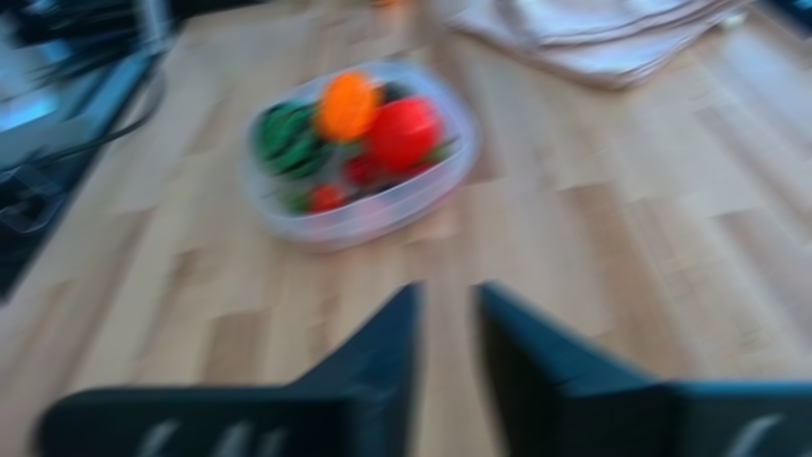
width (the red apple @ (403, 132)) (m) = 0.055
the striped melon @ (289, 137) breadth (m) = 0.048
